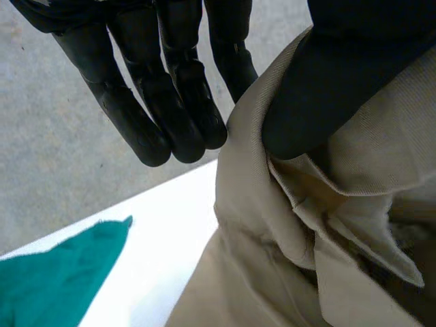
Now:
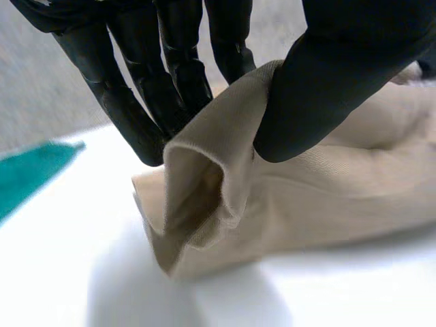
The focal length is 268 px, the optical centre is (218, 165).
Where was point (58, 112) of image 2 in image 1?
[104, 186]
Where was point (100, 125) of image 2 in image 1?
[141, 191]
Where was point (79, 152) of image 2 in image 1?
[130, 231]
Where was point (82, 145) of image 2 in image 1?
[131, 221]
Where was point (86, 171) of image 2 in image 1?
[142, 255]
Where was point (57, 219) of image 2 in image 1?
[126, 317]
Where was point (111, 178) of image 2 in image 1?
[167, 263]
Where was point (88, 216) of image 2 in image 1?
[154, 312]
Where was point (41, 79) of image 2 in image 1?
[88, 158]
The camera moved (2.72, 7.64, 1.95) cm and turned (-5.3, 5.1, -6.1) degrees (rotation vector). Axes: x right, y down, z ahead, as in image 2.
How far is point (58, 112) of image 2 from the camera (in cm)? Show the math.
In image 1: (104, 186)
Lens distortion: small
Without the rotation = (104, 186) rotated by (5.3, -5.1, 6.1) degrees = (74, 148)
Shift in y = 148 - 112 = 36 px
Pixels from centre = 148 - 165 = -17 px
Depth = (focal length · move down - pixels from centre · move ahead) / shift = (268 · 7.64 - (-17) · 1.95) / 36 = (2047.52 - (-33.15)) / 36 = 2080.67 / 36 = 57.8 cm
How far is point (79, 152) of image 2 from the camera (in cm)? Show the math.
In image 1: (130, 231)
Lens distortion: small
Without the rotation = (130, 231) rotated by (5.3, -5.1, 6.1) degrees = (99, 196)
Shift in y = 196 - 152 = 44 px
Pixels from centre = 196 - 165 = 31 px
Depth = (focal length · move down - pixels from centre · move ahead) / shift = (268 · 7.64 - 31 · 1.95) / 44 = (2047.52 - 60.45) / 44 = 1987.07 / 44 = 45.2 cm
